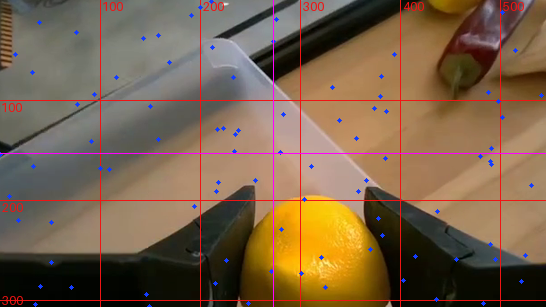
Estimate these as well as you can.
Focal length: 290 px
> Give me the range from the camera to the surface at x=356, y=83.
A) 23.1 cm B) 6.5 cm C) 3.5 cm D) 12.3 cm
A) 23.1 cm
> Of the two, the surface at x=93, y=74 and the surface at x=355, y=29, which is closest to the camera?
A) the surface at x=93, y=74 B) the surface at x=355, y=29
B) the surface at x=355, y=29
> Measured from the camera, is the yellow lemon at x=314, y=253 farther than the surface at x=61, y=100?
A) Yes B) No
B) No
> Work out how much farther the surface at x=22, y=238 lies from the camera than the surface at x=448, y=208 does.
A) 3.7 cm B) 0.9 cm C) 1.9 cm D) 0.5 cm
A) 3.7 cm
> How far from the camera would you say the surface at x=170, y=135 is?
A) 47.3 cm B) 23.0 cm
B) 23.0 cm
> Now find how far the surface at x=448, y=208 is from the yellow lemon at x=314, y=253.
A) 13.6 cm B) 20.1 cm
A) 13.6 cm
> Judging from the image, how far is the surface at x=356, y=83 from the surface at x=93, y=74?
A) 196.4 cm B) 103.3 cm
A) 196.4 cm
